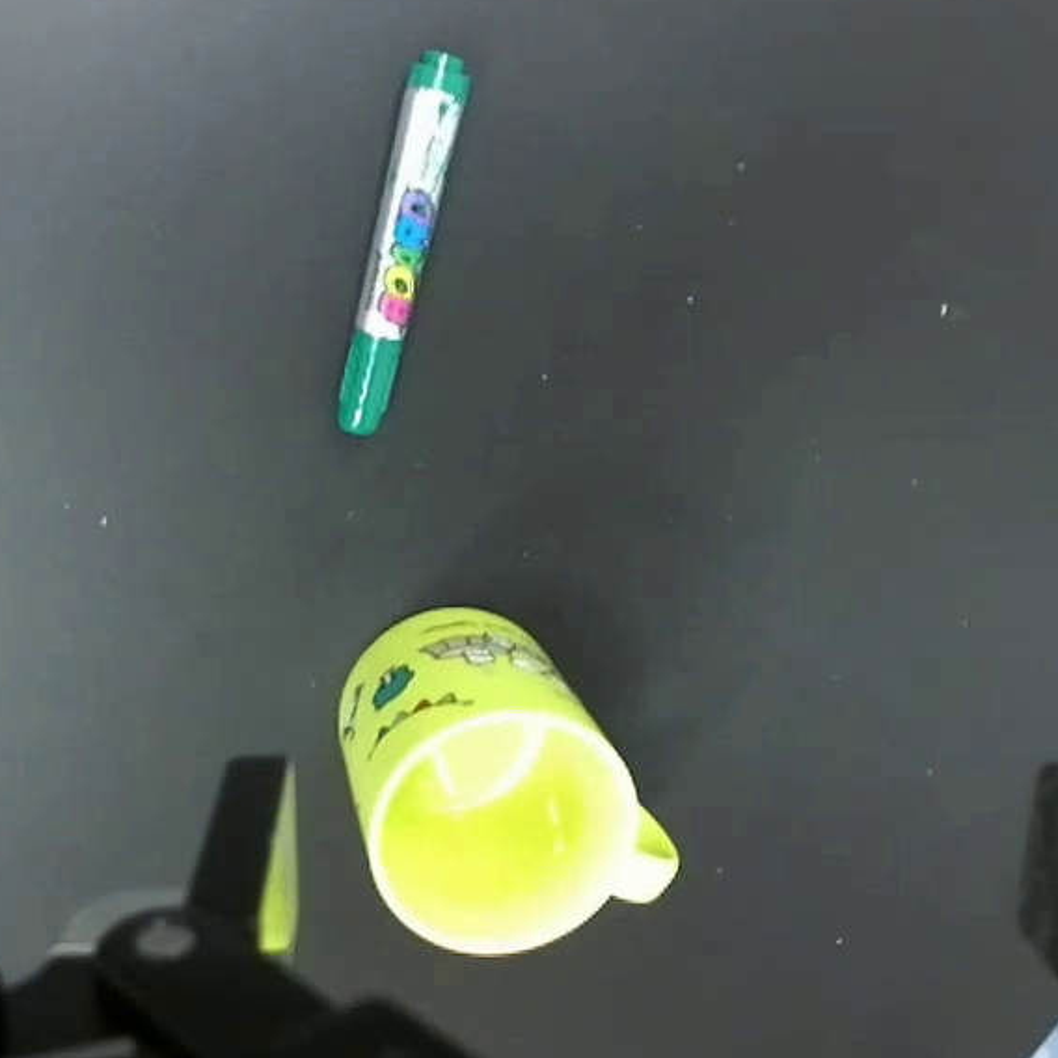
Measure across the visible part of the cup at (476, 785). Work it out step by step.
Physical span ≈ 12.2 cm
Edge pixels: (388, 629), (563, 937)
Span in the image = √((563 - 388)² + (937 - 629)²) = 354 px
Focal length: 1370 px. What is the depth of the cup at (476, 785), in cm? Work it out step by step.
Distance from the camera = focal length · physical span / span in the image = 1370 · 12.2 / 354 = 47.2 cm
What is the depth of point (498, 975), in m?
0.57
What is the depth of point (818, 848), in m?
0.57
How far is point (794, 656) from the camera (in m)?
0.53
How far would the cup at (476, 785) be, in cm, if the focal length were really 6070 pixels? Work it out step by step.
Distance from the camera = focal length · physical span / span in the image = 6070 · 12.2 / 354 = 209.2 cm
